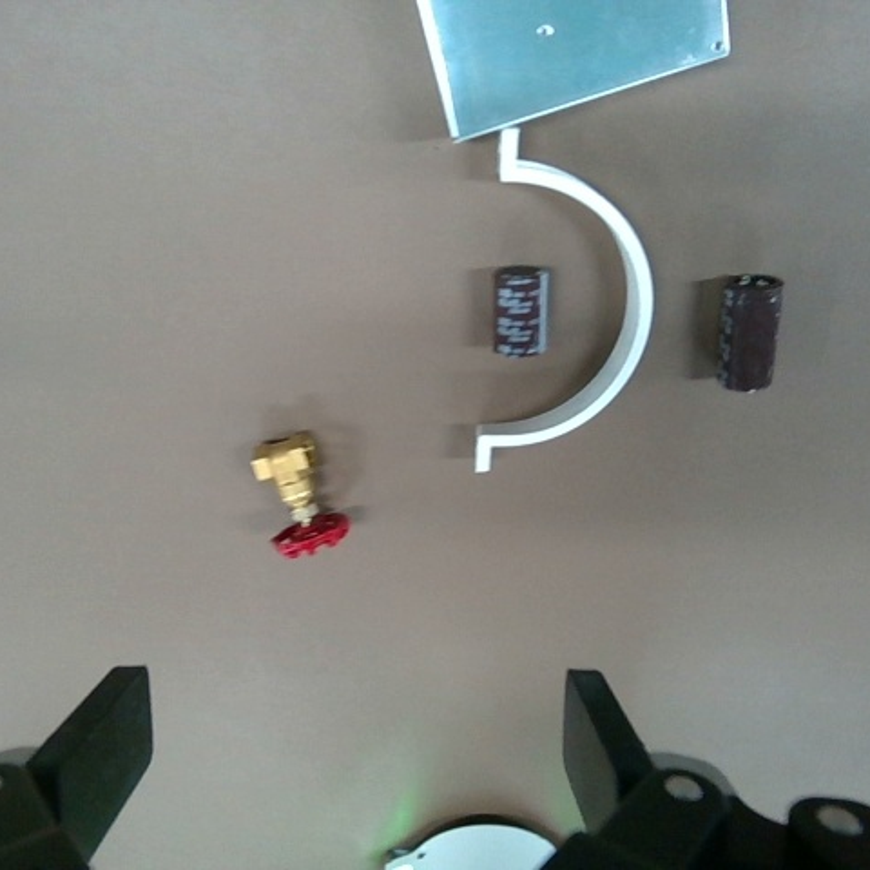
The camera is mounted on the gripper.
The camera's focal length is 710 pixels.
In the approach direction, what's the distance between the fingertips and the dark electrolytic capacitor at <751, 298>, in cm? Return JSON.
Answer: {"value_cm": 22.6}
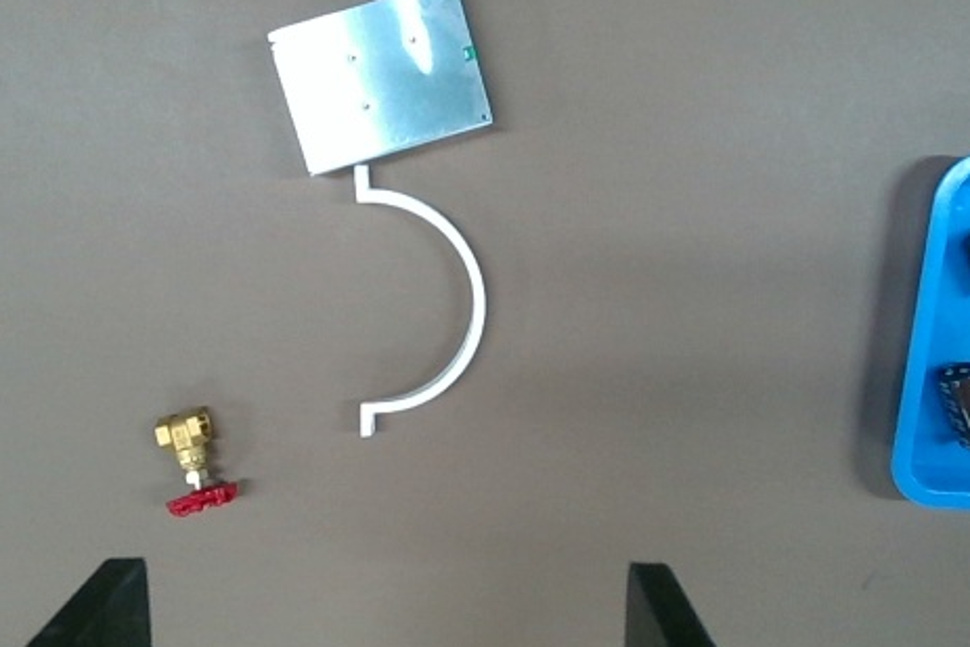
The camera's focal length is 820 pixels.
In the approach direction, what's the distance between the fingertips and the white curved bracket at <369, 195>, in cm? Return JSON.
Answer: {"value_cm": 42.2}
